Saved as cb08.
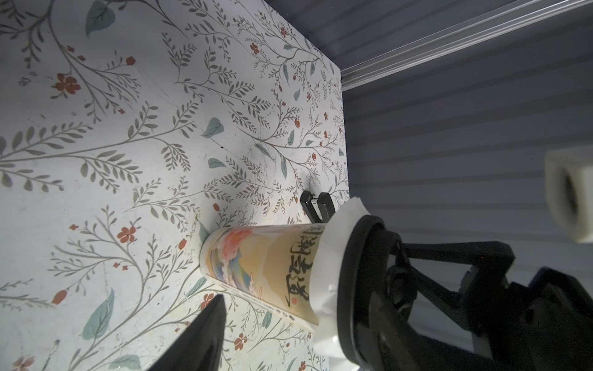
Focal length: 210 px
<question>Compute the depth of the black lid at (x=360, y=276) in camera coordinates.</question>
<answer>approx. 11.0 cm</answer>
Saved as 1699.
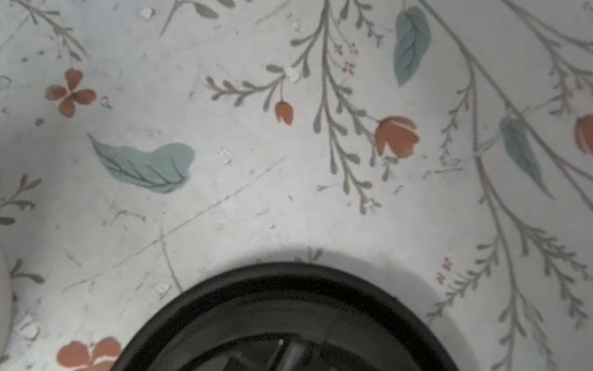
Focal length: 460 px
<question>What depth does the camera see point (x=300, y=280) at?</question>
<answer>approx. 10.5 cm</answer>
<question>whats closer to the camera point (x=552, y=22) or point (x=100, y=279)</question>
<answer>point (x=100, y=279)</answer>
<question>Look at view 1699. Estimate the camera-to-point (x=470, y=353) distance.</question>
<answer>approx. 11.1 cm</answer>
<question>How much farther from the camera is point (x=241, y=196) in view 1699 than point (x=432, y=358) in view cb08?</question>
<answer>6.0 cm</answer>
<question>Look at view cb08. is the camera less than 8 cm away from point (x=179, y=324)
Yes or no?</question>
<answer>no</answer>
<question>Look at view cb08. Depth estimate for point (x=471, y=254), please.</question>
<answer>approx. 13.1 cm</answer>
